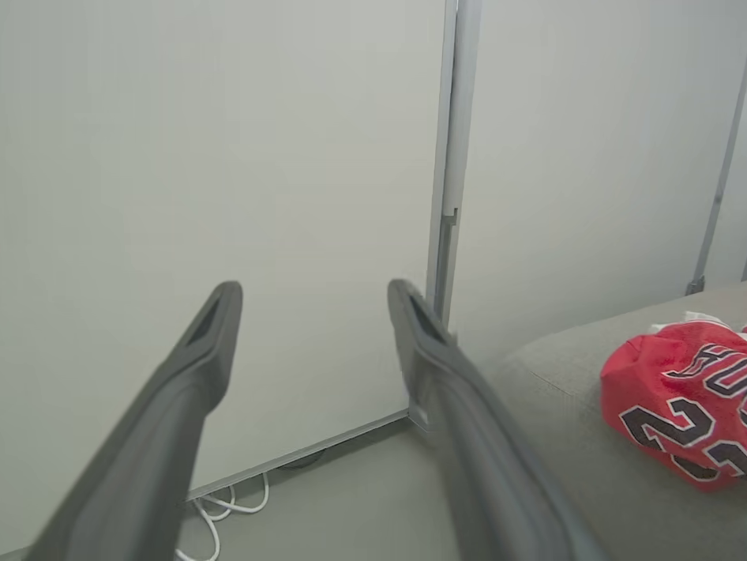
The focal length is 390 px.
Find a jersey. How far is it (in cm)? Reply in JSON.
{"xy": [696, 399], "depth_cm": 31.8}
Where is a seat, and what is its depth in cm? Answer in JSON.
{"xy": [579, 419], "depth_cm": 43.4}
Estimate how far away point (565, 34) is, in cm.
75.9
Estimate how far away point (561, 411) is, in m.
0.454
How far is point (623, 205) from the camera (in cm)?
100.8
